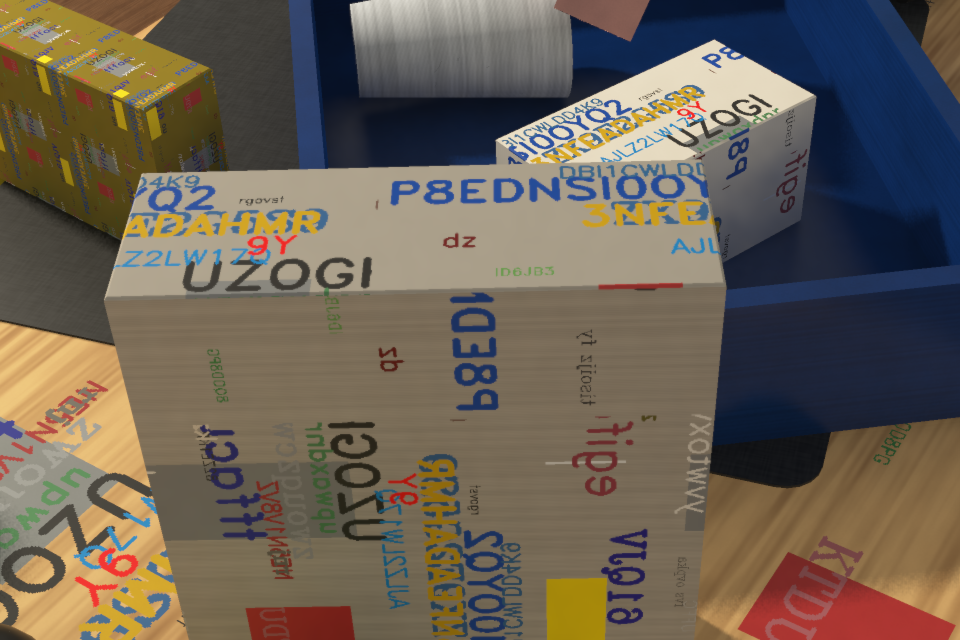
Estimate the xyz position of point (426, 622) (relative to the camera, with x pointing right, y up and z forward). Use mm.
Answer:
(-17, -99, 499)

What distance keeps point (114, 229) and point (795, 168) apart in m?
0.334

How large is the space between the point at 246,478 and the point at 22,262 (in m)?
0.344

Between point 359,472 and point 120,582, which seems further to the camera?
point 120,582

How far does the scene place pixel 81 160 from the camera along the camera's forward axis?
0.743m

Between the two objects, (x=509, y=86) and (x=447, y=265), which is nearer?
(x=447, y=265)

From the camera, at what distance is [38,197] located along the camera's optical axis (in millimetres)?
792

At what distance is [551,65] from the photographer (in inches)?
31.59

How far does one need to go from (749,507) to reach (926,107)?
219 mm

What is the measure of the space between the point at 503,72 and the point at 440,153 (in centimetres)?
5.4

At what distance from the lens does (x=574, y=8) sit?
776 mm

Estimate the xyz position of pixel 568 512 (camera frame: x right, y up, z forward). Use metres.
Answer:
(0.027, -0.058, 0.464)

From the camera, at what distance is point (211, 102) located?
0.717 meters

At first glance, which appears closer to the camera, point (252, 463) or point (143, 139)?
point (252, 463)

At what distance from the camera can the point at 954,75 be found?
85.6 centimetres

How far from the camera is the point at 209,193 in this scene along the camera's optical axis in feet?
1.461

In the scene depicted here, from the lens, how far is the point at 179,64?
0.712 metres
